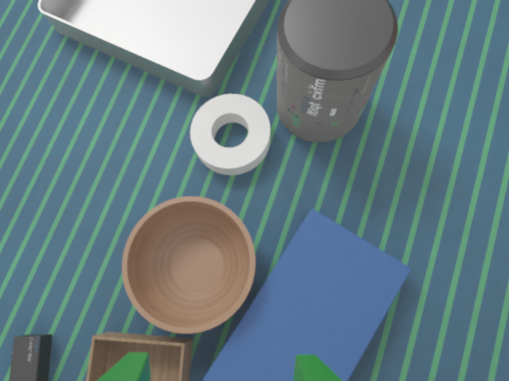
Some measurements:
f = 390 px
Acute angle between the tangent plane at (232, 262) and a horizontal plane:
38°
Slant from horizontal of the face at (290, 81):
90°
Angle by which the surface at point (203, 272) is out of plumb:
90°
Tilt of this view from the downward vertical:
15°
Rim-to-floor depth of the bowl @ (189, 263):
4cm
